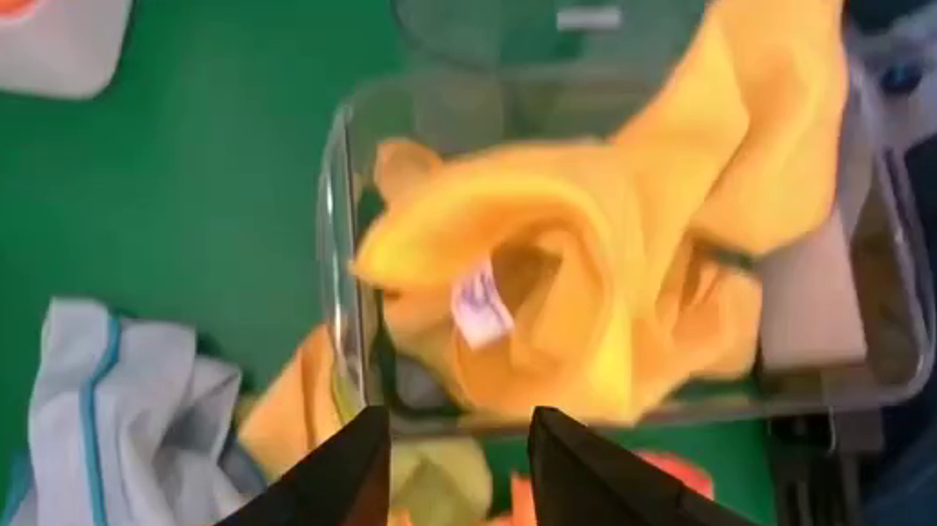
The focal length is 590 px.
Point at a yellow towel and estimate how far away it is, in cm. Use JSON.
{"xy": [595, 219], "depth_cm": 20.4}
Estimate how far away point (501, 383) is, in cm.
23.1
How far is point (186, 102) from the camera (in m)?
0.364
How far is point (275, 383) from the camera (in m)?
0.305
